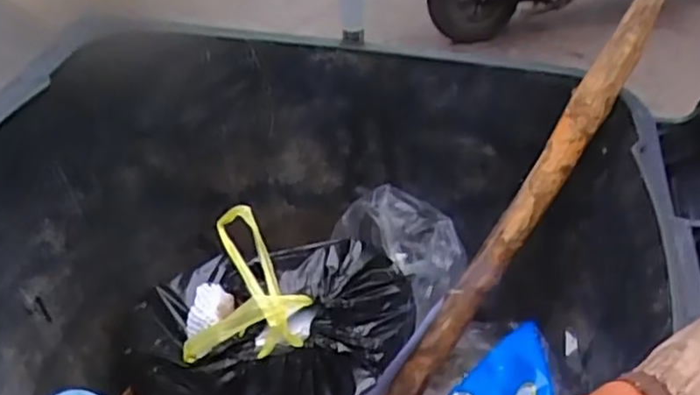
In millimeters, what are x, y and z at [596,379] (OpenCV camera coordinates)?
(227, 167, 618)

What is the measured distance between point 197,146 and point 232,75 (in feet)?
0.405

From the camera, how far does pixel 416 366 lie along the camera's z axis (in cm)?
72.6

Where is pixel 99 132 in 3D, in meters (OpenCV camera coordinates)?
(-0.263, -0.068, 0.736)

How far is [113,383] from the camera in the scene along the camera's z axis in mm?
805

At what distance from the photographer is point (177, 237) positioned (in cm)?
93.4

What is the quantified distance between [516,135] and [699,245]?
0.246 metres

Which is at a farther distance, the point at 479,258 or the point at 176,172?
the point at 176,172

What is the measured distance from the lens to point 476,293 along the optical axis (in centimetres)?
69.2

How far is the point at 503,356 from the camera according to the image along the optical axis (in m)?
0.623

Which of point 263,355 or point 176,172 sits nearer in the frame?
point 263,355

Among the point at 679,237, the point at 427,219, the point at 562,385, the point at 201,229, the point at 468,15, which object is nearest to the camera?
the point at 679,237

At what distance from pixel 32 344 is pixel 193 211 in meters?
0.291

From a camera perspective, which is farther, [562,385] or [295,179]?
[295,179]

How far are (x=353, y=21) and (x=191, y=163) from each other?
215.3 centimetres

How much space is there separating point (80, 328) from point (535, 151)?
52.8 centimetres

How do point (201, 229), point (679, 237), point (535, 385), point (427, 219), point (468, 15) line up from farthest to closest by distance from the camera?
1. point (468, 15)
2. point (201, 229)
3. point (427, 219)
4. point (535, 385)
5. point (679, 237)

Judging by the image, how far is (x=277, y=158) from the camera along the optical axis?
816 millimetres

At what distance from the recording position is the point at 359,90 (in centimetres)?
74.8

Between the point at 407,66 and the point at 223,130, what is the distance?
0.752 ft

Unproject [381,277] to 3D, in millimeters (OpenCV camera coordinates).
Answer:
(31, 80, 685)

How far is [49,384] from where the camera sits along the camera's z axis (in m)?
0.723

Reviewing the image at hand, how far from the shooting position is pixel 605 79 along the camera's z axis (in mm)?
630
